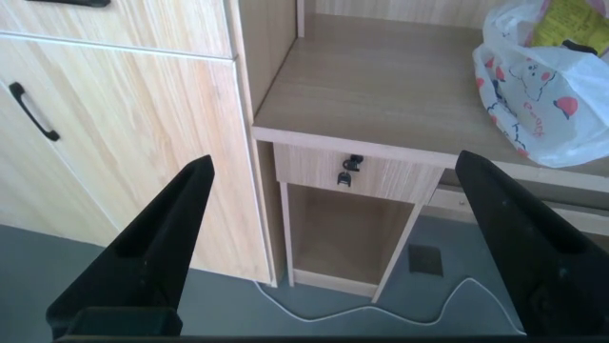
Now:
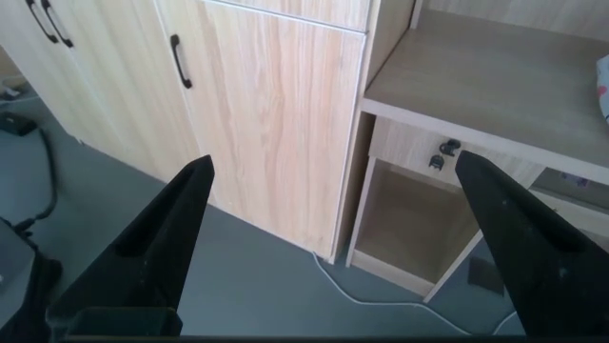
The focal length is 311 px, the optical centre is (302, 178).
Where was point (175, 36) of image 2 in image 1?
[16, 85]
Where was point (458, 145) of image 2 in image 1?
[360, 159]
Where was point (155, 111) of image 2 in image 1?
[27, 169]
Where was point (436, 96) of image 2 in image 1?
[330, 111]
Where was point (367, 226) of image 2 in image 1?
[303, 240]
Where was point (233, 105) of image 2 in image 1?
[115, 151]
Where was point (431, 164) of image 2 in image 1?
[339, 181]
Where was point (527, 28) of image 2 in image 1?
[411, 22]
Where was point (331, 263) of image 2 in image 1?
[275, 286]
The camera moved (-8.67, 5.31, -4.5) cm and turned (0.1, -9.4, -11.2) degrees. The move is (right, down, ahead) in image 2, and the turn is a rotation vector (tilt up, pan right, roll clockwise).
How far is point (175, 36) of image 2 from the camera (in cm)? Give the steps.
In image 1: (16, 85)
Lens distortion: small
Without the rotation = (16, 85) rotated by (-0.1, 9.4, 11.2) degrees = (118, 53)
Disparity in x = 118 - 175 = -57 px
Pixels from centre = 118 - 302 = -184 px
Depth = (focal length × move right - pixels from centre × move ahead) / disparity = (311 × (-8.67) - (-184) × (-4.5)) / (-57) = (-2696.37 - 828) / (-57) = -3524.37 / (-57) = 61.8 cm
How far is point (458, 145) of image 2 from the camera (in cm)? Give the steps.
In image 1: (360, 159)
Lens distortion: small
Without the rotation = (360, 159) rotated by (-0.1, 9.4, 11.2) degrees = (417, 176)
Disparity in x = 417 - 458 = -41 px
Pixels from centre = 417 - 302 = 115 px
Depth = (focal length × move right - pixels from centre × move ahead) / disparity = (311 × (-8.67) - 115 × (-4.5)) / (-41) = (-2696.37 - (-517.5)) / (-41) = -2178.87 / (-41) = 53.1 cm
